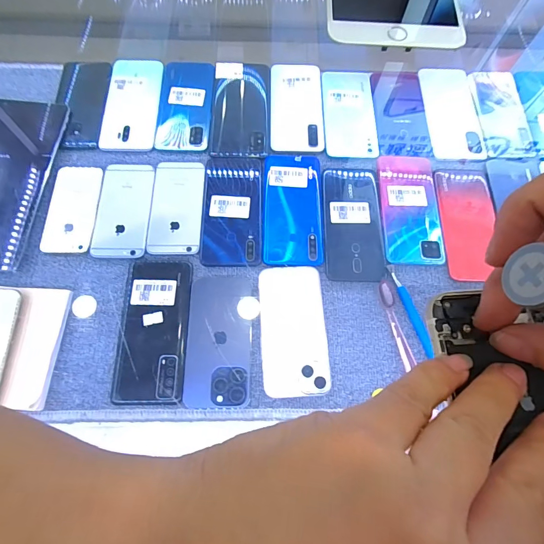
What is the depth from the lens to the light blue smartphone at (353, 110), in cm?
52.6
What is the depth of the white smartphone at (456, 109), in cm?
53.1
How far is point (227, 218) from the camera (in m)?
0.465
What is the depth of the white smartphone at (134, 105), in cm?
52.5
